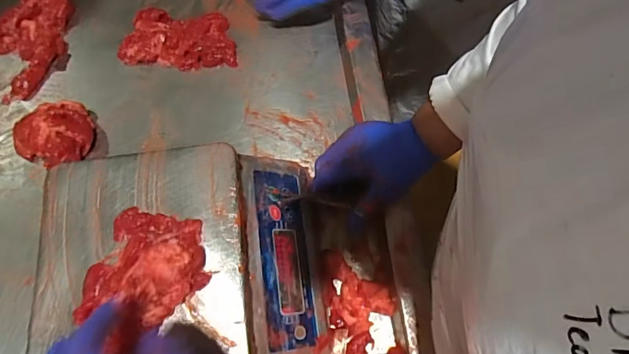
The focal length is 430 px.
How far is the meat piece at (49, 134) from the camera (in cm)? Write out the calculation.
Opposite edges: (12, 134), (97, 134)
Actual span ≈ 11.1 cm
Span in pixels = 97 - 12 = 85 px
Depth = focal length * actual span / span in pixels = 430 * 11.1 / 85 = 56.2 cm
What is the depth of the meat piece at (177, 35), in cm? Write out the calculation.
Opposite edges: (119, 46), (237, 53)
Actual span ≈ 17.0 cm
Span in pixels = sqrt((237 - 119)^2 + (53 - 46)^2) = 118 px
Depth = focal length * actual span / span in pixels = 430 * 17.0 / 118 = 61.9 cm
